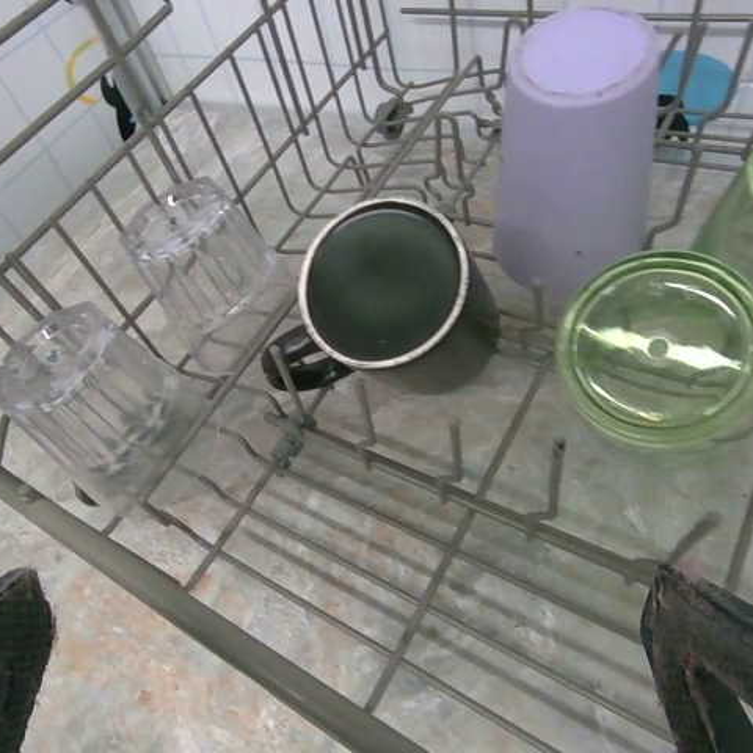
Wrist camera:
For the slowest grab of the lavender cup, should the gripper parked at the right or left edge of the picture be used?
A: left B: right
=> A
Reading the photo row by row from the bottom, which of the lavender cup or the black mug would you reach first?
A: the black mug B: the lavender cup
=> A
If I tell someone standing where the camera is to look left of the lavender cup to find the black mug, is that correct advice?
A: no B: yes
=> B
